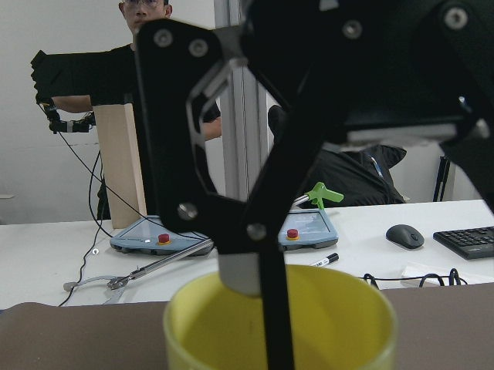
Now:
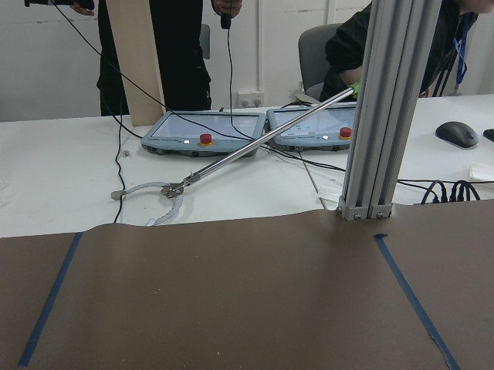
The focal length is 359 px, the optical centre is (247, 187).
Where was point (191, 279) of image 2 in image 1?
[70, 350]
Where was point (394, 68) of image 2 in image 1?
[243, 170]
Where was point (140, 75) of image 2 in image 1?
[121, 185]
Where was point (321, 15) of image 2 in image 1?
hidden
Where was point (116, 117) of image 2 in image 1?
[97, 221]
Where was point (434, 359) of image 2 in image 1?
out of view
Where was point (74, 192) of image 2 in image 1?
[36, 283]
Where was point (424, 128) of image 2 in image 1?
[376, 231]
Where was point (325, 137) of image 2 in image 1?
hidden
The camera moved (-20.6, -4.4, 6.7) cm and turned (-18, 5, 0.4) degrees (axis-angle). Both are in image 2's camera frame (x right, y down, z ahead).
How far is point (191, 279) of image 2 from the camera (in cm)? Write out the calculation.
Same point in image 1: (70, 350)
Lens distortion: small
Corrected for the turn = (70, 350) rotated by (18, -5, -0.4) degrees = (48, 233)
Disparity in x = 48 - 191 = -143 px
Pixels from centre = 48 - 247 = -199 px
Depth = (focal length * move right - pixels from centre * move ahead) / disparity = (359 * (-20.6) - (-199) * 6.7) / (-143) = (-7395.4 - (-1333.3)) / (-143) = -6062.1 / (-143) = 42.4 cm
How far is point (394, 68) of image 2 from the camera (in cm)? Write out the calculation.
Same point in image 1: (243, 170)
Lens distortion: small
Corrected for the turn = (243, 170) rotated by (18, -5, -0.4) degrees = (209, 51)
Disparity in x = 209 - 394 = -185 px
Pixels from centre = 209 - 247 = -38 px
Depth = (focal length * move right - pixels from centre * move ahead) / disparity = (359 * (-20.6) - (-38) * 6.7) / (-185) = (-7395.4 - (-254.6)) / (-185) = -7140.8 / (-185) = 38.6 cm
